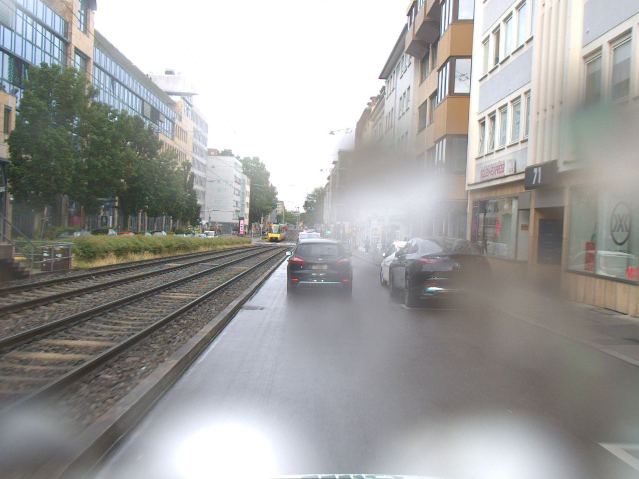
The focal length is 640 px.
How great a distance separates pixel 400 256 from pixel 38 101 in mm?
30116

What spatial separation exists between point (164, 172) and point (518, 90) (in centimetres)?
5560

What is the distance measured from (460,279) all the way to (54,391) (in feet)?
32.4

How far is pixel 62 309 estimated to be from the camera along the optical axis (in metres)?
12.3

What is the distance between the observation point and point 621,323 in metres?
11.7

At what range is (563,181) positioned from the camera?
55.1ft

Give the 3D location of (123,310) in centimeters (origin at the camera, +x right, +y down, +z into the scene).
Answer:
(-394, 136, 1294)

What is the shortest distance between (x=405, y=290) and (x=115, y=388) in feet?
32.3

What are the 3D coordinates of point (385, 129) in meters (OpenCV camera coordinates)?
(5.66, -8.90, 54.87)

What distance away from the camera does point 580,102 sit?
52.9ft

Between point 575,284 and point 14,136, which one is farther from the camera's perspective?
point 14,136

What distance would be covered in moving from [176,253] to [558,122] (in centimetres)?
2714

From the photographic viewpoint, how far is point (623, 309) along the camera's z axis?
1339 cm

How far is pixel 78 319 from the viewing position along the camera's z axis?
36.0ft

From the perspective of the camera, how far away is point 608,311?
1351cm

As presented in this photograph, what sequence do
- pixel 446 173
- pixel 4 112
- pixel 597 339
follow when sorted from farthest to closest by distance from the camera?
pixel 4 112 > pixel 446 173 > pixel 597 339

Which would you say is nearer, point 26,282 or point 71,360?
point 71,360

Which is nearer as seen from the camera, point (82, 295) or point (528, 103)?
point (82, 295)

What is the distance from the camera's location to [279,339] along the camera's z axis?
9.66 metres

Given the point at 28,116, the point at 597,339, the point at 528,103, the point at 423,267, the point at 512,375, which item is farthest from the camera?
the point at 28,116

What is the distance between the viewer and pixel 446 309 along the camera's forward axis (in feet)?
47.0

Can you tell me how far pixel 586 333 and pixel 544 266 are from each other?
329 inches

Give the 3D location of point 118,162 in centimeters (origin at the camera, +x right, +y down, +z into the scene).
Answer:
(-1491, -545, 4783)
